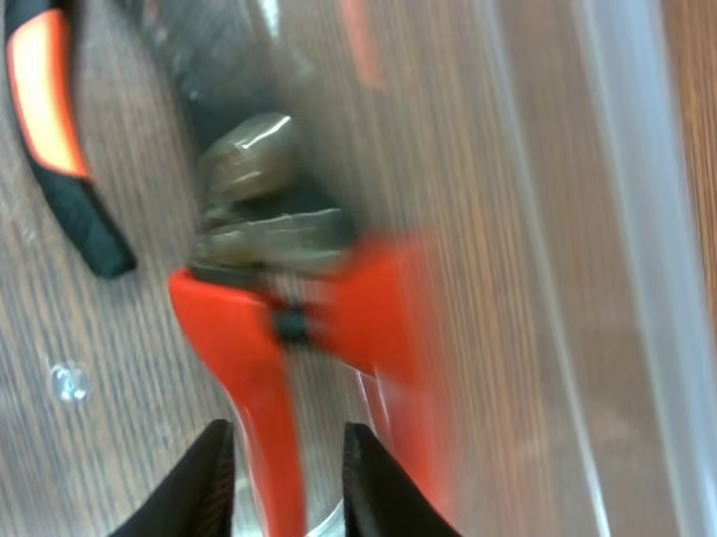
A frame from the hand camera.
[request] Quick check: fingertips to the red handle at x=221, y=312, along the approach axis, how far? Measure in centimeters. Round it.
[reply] Approx. 4 cm.
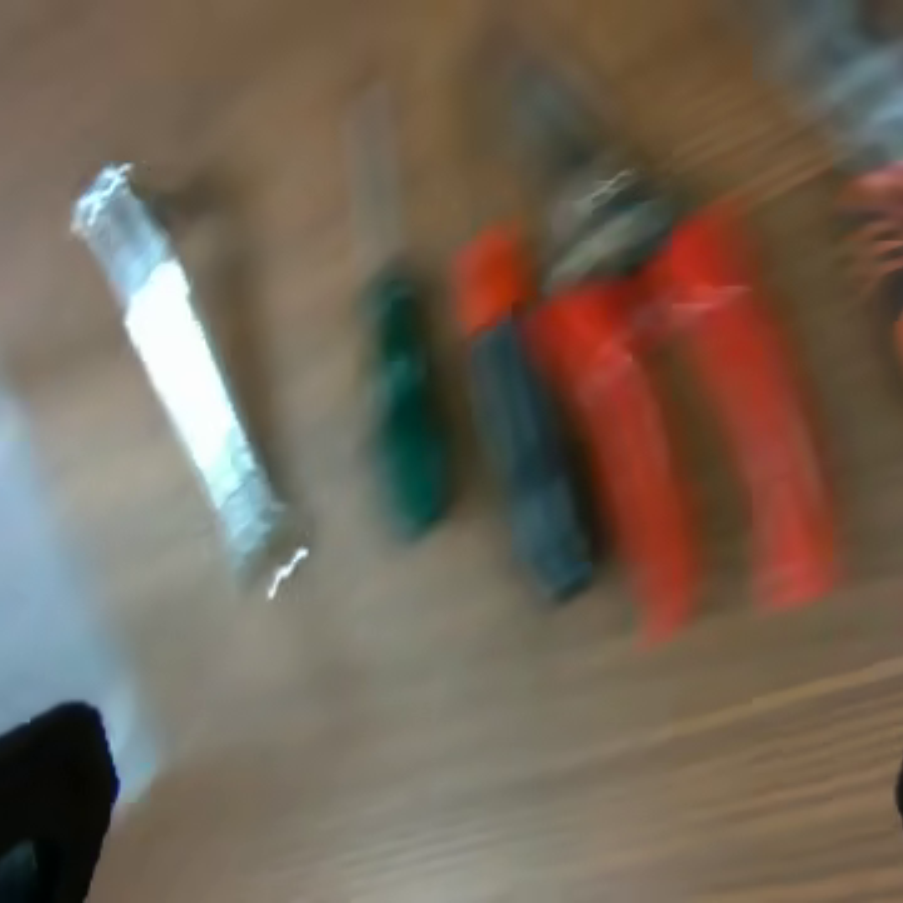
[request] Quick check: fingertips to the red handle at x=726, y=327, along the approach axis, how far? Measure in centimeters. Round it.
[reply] Approx. 13 cm.
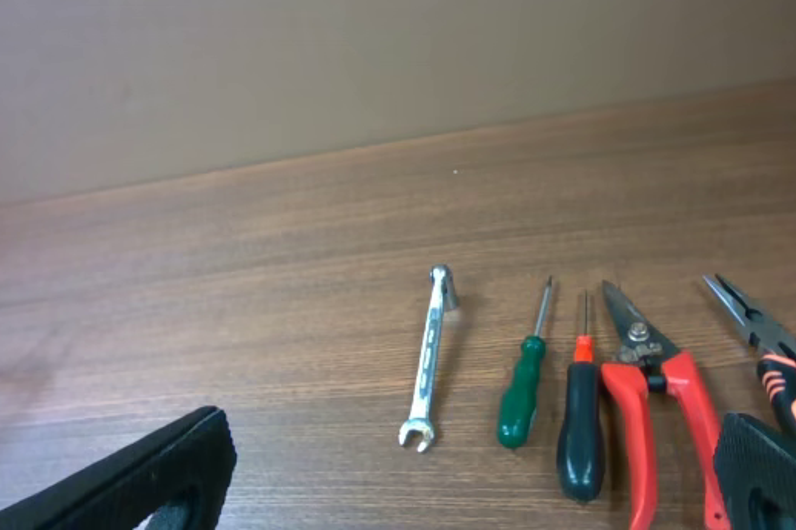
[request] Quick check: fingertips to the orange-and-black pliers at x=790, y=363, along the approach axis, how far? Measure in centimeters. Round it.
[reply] Approx. 14 cm.
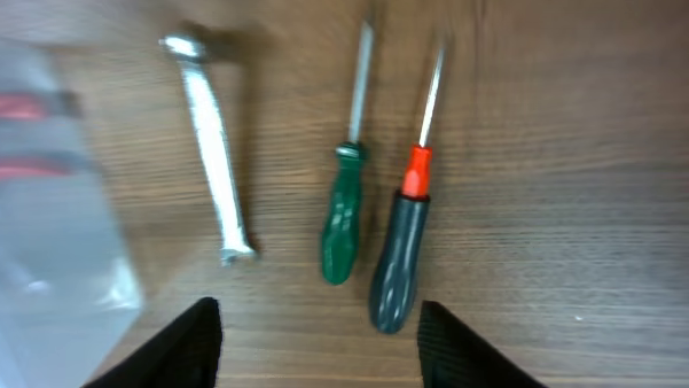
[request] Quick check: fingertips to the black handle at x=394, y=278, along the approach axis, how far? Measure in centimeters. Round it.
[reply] Approx. 7 cm.
